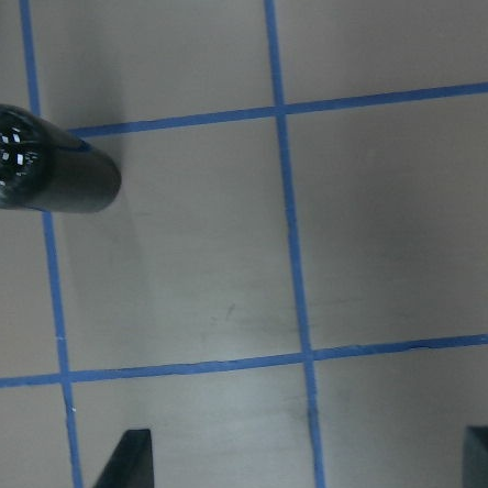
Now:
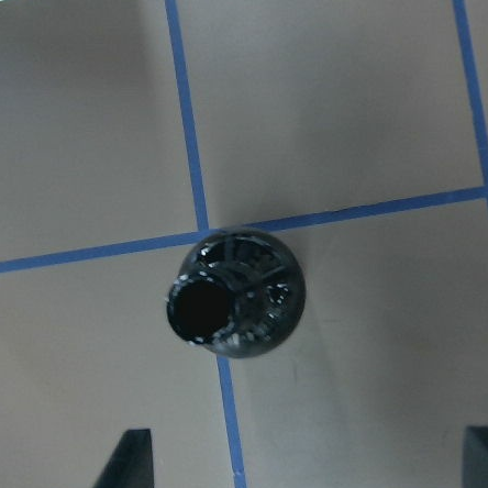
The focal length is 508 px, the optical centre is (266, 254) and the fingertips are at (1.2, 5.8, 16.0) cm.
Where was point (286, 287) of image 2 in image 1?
[36, 155]
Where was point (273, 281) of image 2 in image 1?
[22, 148]
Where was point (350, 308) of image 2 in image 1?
[158, 204]
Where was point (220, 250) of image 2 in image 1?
out of view
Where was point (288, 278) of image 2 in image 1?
[41, 150]
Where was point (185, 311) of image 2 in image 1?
out of view
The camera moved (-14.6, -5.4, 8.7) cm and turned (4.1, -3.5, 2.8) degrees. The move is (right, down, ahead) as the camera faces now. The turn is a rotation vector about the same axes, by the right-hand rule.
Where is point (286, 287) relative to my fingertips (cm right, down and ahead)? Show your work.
Same point in image 1: (36, 155)
Lens distortion: small
With the camera's turn undone = (36, 155) rotated by (-4.1, 3.5, -2.8) degrees = (71, 204)
Disparity in x = 71 - 286 = -215 px
Pixels from centre = 71 - 266 = -195 px
Depth = (focal length * move right - pixels from centre * move ahead) / disparity = (508 * (-14.6) - (-195) * 8.7) / (-215) = (-7416.8 - (-1696.5)) / (-215) = -5720.3 / (-215) = 26.6 cm
Right of the camera = (x - centre x) * depth / focal length = (286 - 266) * 26.6 / 508 = 1.0 cm
Down from the camera = (y - centre y) * depth / focal length = (287 - 254) * 26.6 / 508 = 1.7 cm
From the fingertips = (right, down, depth) - fingertips = (1.0, 1.7, 26.6) - (1.2, 5.8, 16.0) = (-0.2, -4.1, 10.6) cm
Between the fingers? no
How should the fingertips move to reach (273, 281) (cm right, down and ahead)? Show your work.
Same point in image 1: (22, 148)
Lens distortion: small
With the camera's turn undone = (22, 148) rotated by (-4.1, 3.5, -2.8) degrees = (58, 199)
Disparity in x = 58 - 273 = -215 px
Pixels from centre = 58 - 266 = -208 px
Depth = (focal length * move right - pixels from centre * move ahead) / disparity = (508 * (-14.6) - (-208) * 8.7) / (-215) = (-7416.8 - (-1809.6)) / (-215) = -5607.2 / (-215) = 26.1 cm
Right of the camera = (x - centre x) * depth / focal length = (273 - 266) * 26.1 / 508 = 0.4 cm
Down from the camera = (y - centre y) * depth / focal length = (281 - 254) * 26.1 / 508 = 1.4 cm
From the fingertips = (right, down, depth) - fingertips = (0.4, 1.4, 26.1) - (1.2, 5.8, 16.0) = (-0.8, -4.4, 10.1) cm
Between the fingers? no
